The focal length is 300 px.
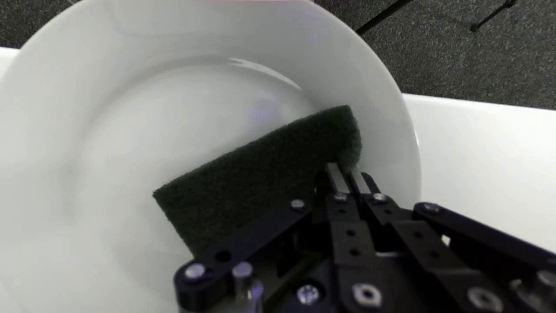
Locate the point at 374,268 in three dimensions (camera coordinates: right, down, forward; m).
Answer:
(0.027, 0.030, 0.080)

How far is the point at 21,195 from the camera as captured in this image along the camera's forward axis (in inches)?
6.01

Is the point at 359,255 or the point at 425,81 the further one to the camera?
the point at 425,81

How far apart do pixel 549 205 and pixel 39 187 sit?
1.070 ft

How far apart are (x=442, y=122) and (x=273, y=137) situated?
11.3 cm

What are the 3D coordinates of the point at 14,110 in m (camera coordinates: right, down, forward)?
(-0.123, -0.022, 0.141)

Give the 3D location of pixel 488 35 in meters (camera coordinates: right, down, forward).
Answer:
(0.788, -0.442, 1.093)

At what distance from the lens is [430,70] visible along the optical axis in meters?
1.10

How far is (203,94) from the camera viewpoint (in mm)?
167

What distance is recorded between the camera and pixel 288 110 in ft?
0.57

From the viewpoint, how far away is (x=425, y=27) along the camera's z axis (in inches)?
41.74

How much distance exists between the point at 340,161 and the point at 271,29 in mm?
81

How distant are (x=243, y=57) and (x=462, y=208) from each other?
17.8cm

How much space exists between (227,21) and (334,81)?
63 mm

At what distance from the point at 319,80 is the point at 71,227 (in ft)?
0.53

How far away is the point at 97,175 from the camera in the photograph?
16.5cm

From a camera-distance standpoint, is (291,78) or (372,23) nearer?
(291,78)

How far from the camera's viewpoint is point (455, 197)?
8.04 inches

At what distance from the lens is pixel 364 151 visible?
173mm

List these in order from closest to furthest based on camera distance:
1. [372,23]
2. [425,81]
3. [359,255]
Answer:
[359,255] < [372,23] < [425,81]

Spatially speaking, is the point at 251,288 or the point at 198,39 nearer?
the point at 251,288

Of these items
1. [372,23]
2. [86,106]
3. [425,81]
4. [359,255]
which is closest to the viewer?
[359,255]

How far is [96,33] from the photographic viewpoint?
0.454 feet
